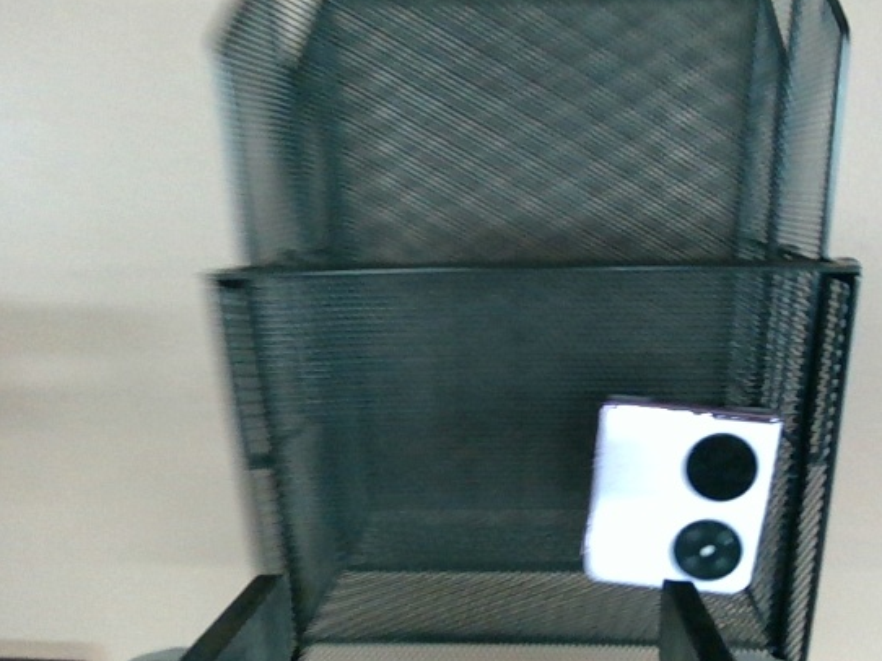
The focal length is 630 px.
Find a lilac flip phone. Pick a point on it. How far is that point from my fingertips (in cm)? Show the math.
Where the fingertips would meet: at (480, 591), depth ~ 16.4 cm
Lilac flip phone: at (681, 495), depth ~ 27.2 cm
Forward = object depth - fingertip depth = 27.2 - 16.4 = 10.8 cm
Right of the fingertips ~ 8.0 cm
Down from the fingertips ~ -0.2 cm
Distance = sqrt(forward**2 + right**2 + down**2) = sqrt(10.8**2 + 8.0**2 + (-0.2)**2) = 13.4 cm
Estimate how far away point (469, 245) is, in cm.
38.4
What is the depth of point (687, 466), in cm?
26.8
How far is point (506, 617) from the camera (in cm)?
33.1
